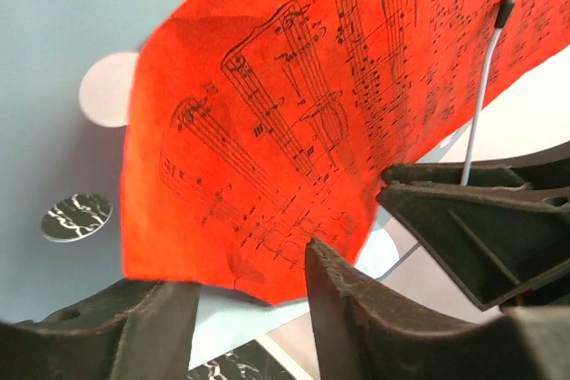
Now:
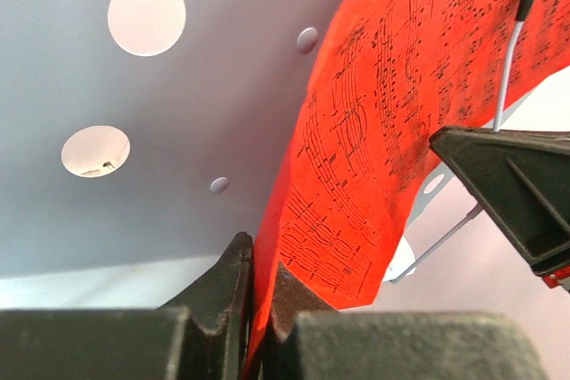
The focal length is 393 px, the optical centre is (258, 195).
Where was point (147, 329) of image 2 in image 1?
on the gripper
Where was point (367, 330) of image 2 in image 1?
on the gripper
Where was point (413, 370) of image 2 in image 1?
on the gripper
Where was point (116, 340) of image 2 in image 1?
on the gripper
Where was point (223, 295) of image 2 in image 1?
on the gripper
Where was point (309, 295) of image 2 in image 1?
on the gripper
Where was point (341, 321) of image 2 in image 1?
on the gripper
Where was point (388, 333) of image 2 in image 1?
on the gripper
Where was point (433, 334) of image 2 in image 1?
on the gripper
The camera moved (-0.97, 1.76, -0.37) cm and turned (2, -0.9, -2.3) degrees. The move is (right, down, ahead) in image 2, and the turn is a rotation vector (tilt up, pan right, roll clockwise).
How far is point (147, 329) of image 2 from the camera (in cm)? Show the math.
Same point in image 1: it moves with the camera, so can't triangulate
Depth ≈ 3.3 cm
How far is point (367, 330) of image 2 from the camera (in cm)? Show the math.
Same point in image 1: it moves with the camera, so can't triangulate
Depth ≈ 3.3 cm
